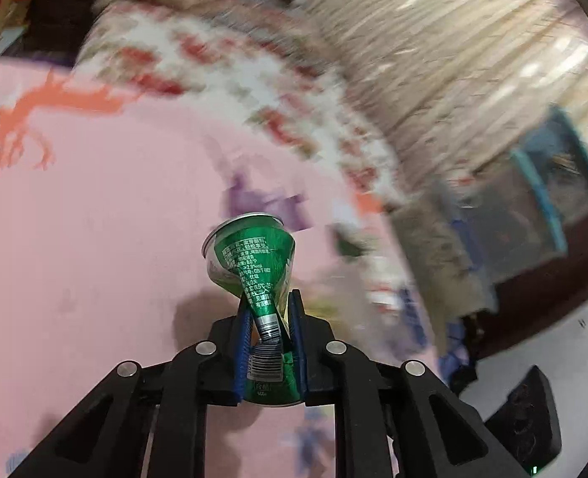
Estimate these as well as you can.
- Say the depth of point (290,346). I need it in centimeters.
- Close to 10.0 centimeters.
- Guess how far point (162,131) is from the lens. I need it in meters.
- Around 0.266 meters.
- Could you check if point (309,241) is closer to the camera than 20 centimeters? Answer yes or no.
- no
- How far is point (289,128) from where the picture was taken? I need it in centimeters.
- Looks like 70.7 centimeters.
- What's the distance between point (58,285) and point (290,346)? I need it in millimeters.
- About 161 millimeters, straight-line.
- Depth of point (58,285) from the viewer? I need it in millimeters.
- I'd estimate 119 millimeters.
